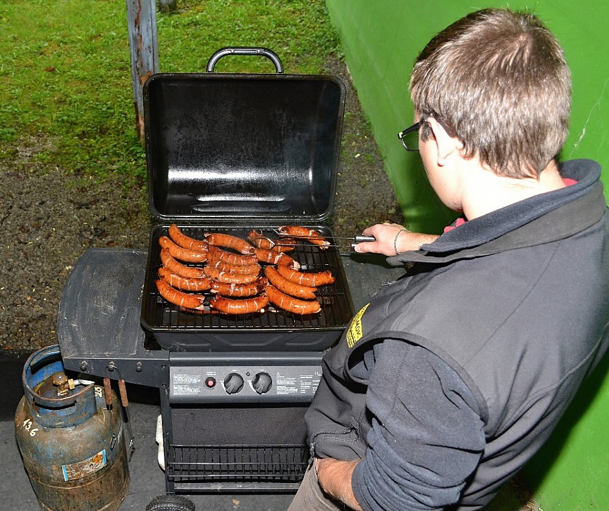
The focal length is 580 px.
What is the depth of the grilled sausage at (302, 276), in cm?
292.0
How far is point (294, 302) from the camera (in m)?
2.791
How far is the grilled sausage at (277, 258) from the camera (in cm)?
309.4
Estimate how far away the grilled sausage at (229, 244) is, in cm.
320.7
